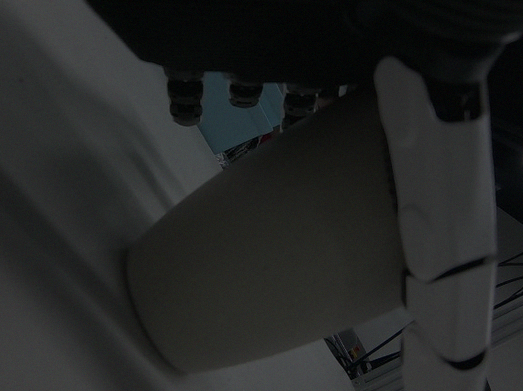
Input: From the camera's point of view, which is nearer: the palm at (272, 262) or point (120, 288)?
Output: The palm at (272, 262).
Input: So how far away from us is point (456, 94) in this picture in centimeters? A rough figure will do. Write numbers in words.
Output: Seven centimetres.
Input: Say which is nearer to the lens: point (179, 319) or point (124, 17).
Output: Point (124, 17).
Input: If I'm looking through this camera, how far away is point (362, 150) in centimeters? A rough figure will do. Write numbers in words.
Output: Ten centimetres.
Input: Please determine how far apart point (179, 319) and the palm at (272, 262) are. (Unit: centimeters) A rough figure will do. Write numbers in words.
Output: Four centimetres.
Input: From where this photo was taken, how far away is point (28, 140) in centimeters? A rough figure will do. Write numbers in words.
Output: Thirteen centimetres.
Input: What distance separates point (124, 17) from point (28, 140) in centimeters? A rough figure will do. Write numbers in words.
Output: Seven centimetres.
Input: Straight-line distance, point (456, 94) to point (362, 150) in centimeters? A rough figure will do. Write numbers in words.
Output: Three centimetres.
